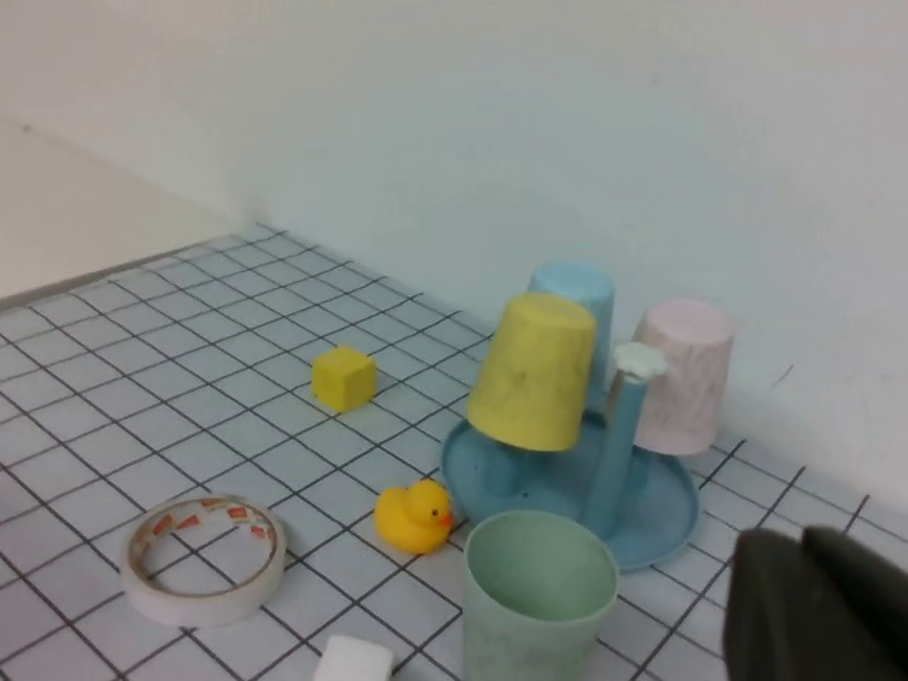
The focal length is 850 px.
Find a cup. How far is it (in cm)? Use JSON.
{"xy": [541, 592], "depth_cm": 42.6}
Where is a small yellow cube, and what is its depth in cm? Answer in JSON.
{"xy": [345, 372], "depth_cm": 59.4}
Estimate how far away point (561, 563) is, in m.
0.423
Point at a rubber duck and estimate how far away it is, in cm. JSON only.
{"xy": [414, 521], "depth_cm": 49.2}
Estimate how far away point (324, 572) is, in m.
0.480
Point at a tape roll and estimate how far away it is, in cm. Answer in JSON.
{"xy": [172, 609], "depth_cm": 43.4}
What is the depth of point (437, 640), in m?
0.450
